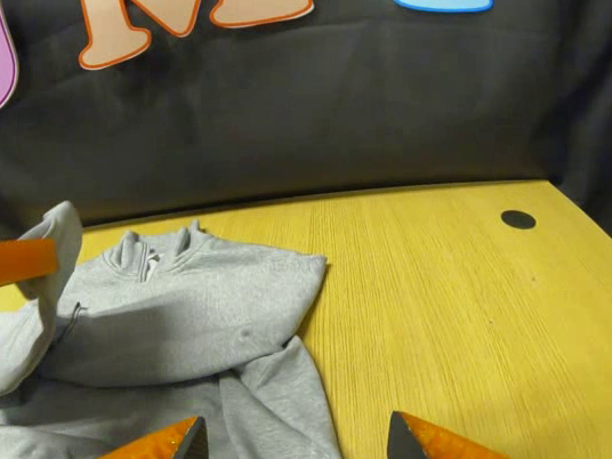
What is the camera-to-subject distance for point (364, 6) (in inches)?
17.35

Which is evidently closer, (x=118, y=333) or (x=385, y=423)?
(x=385, y=423)

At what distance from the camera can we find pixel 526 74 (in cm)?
46.3

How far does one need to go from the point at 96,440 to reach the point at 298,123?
1.679 feet

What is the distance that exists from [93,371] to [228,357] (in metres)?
0.155

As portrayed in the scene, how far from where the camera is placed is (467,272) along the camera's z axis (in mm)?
376

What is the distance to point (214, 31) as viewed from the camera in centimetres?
46.0

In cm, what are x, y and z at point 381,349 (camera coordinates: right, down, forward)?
(6.8, 11.9, 30.2)

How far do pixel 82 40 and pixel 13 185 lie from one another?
31.3 centimetres

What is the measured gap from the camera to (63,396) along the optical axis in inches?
10.79

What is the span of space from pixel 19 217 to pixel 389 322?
0.660m

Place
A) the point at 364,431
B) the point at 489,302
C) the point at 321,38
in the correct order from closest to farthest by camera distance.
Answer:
the point at 364,431, the point at 489,302, the point at 321,38

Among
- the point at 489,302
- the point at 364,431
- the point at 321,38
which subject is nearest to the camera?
the point at 364,431

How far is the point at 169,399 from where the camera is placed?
0.884 ft

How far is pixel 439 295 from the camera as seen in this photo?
353 millimetres

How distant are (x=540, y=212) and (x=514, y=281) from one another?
18.8cm

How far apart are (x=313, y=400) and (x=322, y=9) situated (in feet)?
1.811

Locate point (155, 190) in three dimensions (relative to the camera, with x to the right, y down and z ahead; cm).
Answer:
(-25.3, -8.1, 58.4)

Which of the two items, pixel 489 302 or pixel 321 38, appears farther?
pixel 321 38

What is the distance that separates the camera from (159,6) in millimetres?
427

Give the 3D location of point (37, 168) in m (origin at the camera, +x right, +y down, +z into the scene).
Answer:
(-0.463, -0.138, 0.504)

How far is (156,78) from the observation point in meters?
0.491

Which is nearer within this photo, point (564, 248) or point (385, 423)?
point (385, 423)
